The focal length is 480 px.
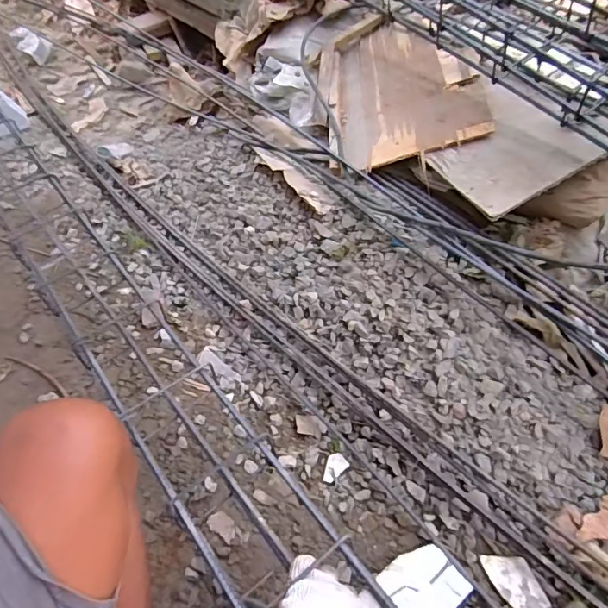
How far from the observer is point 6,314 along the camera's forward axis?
42.49 inches

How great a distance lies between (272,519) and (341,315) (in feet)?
1.207

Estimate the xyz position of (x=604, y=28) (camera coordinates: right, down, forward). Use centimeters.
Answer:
(54.7, -50.0, 87.2)

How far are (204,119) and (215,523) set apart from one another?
3.348 feet

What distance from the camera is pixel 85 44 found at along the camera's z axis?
1.827 m

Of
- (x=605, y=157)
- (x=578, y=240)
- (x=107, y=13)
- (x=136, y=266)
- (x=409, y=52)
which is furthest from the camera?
(x=107, y=13)

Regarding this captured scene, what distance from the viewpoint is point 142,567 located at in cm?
49.6

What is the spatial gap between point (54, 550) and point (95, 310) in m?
0.742

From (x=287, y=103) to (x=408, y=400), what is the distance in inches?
28.07

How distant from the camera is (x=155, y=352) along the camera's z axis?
1001 mm

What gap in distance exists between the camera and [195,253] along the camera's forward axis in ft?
3.627

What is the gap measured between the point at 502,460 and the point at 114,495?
0.568m

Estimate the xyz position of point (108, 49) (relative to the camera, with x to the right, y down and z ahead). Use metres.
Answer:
(-0.747, -0.971, 1.809)

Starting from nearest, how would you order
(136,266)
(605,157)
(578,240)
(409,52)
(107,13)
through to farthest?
(605,157) → (578,240) → (409,52) → (136,266) → (107,13)

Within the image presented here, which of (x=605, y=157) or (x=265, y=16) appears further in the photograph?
(x=265, y=16)

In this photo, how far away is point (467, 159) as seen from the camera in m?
0.866

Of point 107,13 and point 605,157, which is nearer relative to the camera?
point 605,157

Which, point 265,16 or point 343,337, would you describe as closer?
point 343,337

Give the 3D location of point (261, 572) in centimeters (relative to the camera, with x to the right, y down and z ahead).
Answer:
(-6.4, 40.4, 73.0)

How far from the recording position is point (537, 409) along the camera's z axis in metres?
0.758

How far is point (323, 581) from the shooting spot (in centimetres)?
49.0

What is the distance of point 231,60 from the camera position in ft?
4.528

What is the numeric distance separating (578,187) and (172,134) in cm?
107.8
